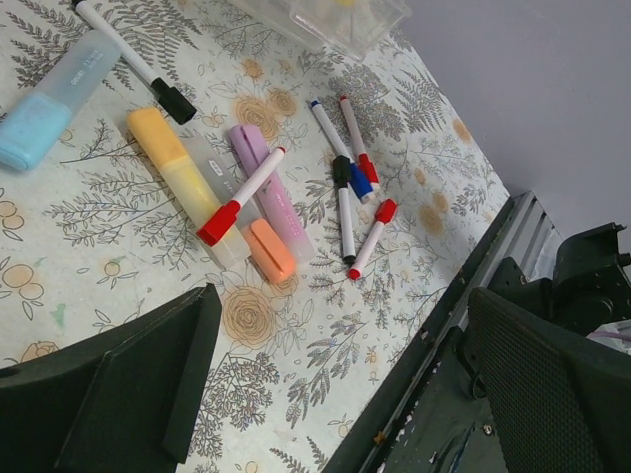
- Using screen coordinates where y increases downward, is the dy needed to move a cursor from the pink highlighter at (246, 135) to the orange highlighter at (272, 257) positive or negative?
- Positive
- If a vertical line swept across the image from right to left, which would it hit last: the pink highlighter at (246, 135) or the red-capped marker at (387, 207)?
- The pink highlighter
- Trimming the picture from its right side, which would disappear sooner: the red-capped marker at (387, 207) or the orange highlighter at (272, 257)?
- The red-capped marker
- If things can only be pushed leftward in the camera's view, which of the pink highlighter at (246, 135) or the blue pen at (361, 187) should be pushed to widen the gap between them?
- The pink highlighter
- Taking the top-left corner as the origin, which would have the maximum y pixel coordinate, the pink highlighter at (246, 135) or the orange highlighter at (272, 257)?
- The orange highlighter
